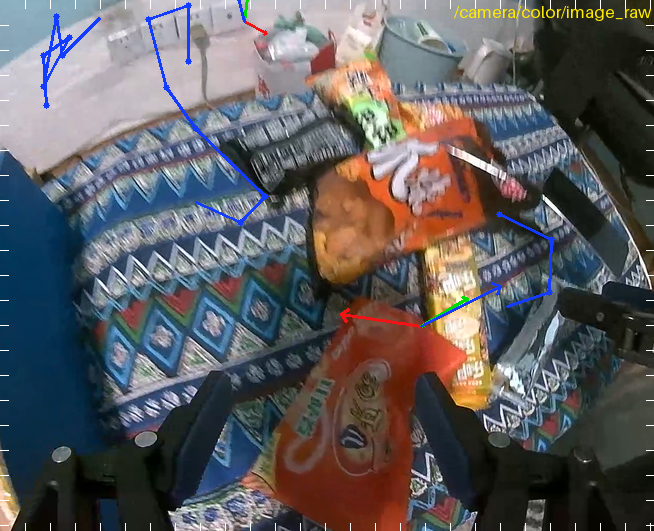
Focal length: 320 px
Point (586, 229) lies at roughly 0.294 metres from the camera.
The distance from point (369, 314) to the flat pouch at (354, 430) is 0.073 metres.
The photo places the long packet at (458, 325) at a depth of 0.203 metres.
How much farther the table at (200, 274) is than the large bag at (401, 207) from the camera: 0.029 metres.
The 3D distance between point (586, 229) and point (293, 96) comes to 0.374 metres.
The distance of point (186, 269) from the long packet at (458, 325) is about 0.196 metres.
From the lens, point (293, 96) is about 0.291 metres away.
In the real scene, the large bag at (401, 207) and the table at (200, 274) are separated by 0.144 metres, point to point.
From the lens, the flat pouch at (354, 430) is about 0.146 metres away.
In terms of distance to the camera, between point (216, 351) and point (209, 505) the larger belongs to point (216, 351).
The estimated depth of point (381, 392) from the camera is 0.169 metres.
